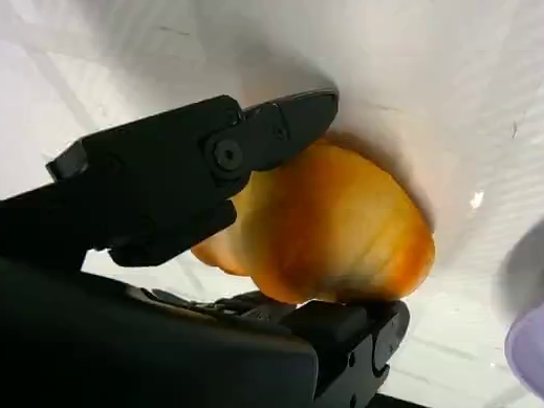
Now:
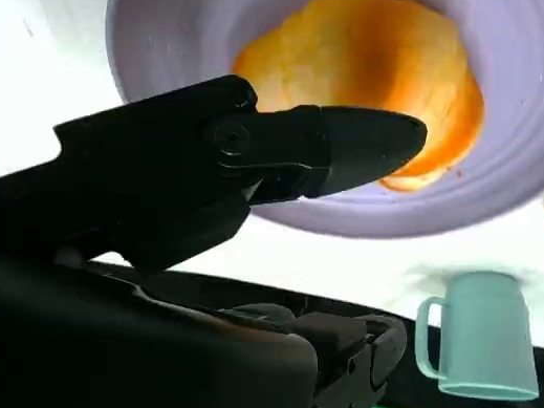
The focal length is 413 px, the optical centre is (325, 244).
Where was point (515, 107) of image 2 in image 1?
out of view
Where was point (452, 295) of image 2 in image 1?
out of view
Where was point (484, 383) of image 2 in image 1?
out of view
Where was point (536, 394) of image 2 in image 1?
out of view
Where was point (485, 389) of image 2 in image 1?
out of view
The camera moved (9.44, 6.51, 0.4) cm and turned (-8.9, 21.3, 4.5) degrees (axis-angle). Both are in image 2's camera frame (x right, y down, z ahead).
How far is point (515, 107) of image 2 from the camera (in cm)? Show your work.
Same point in image 1: out of view, so can't triangulate
Depth by eye ≈ 17.9 cm
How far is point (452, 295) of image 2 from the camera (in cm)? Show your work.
Same point in image 1: out of view, so can't triangulate
Depth by eye ≈ 36.0 cm
